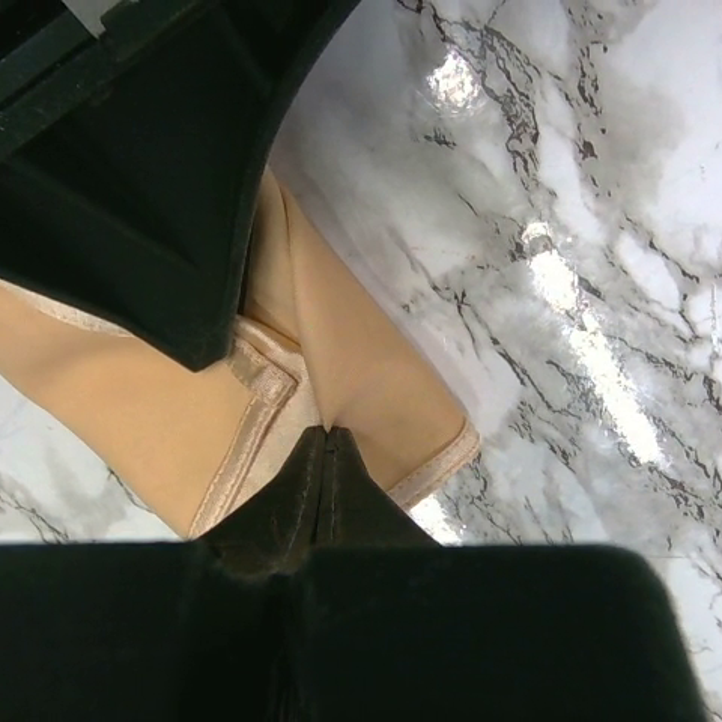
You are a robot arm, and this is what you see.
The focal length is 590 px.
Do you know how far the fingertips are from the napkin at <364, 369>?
2.0 cm

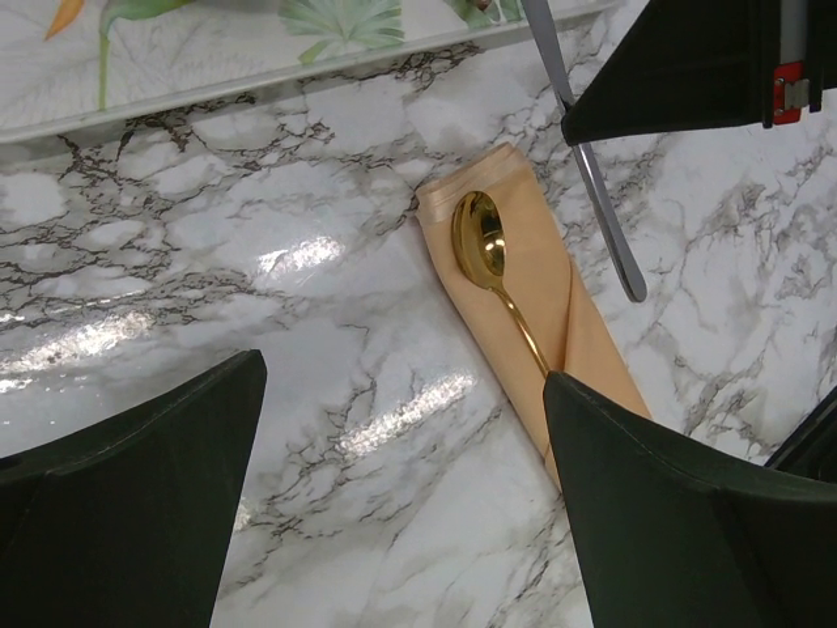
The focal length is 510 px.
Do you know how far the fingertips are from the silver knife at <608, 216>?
16.8 cm

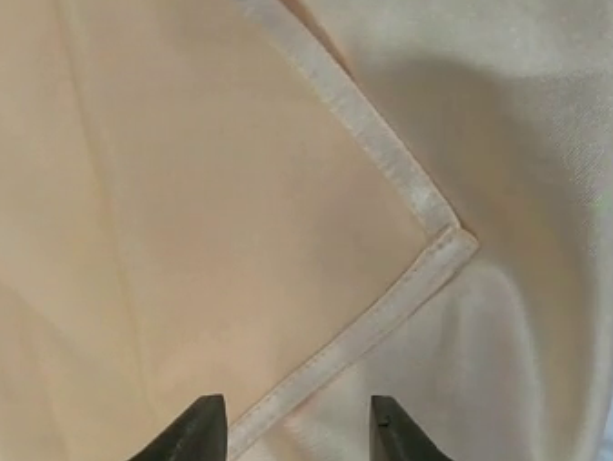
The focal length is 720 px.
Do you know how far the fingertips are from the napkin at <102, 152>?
9.2 cm

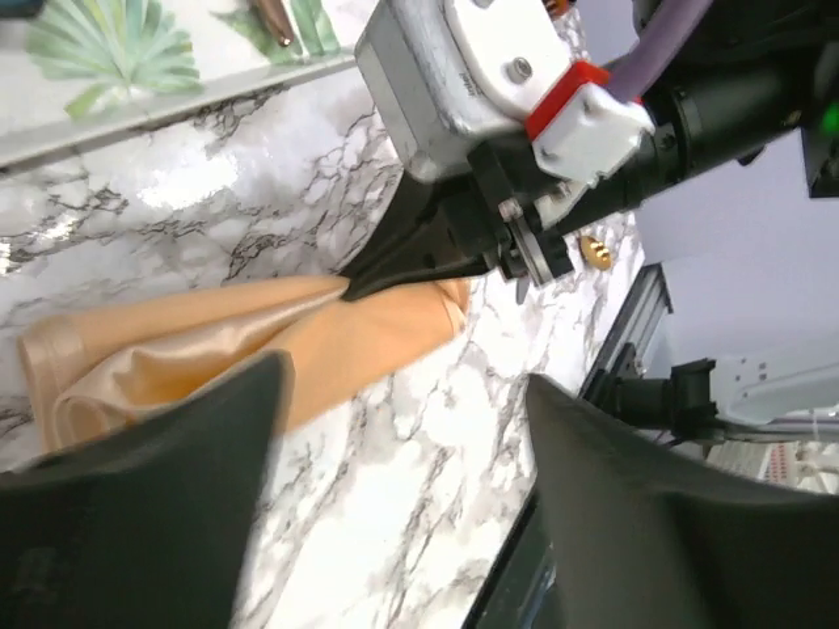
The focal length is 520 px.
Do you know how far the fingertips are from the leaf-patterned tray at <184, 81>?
19.2 cm

